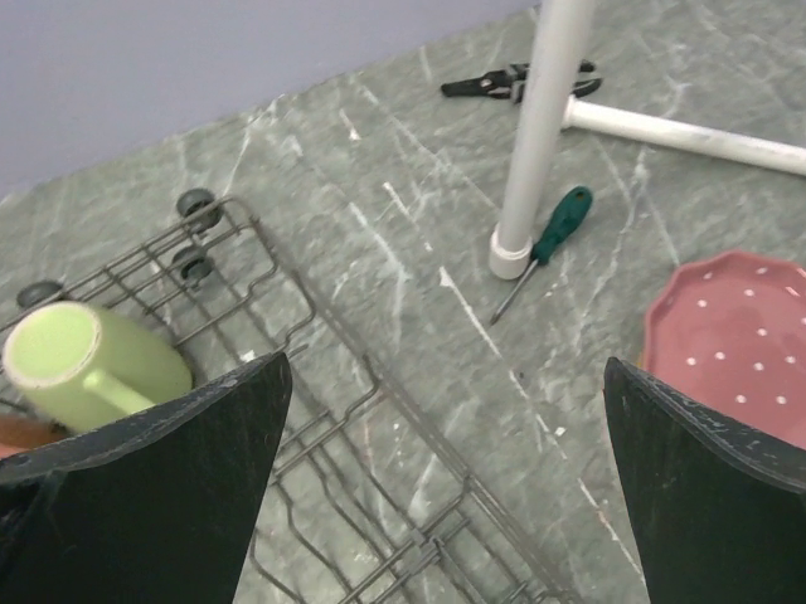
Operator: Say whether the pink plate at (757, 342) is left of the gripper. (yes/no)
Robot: no
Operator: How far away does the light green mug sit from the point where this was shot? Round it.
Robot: 0.32 m
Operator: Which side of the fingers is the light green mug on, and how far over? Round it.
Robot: left by 0.22 m
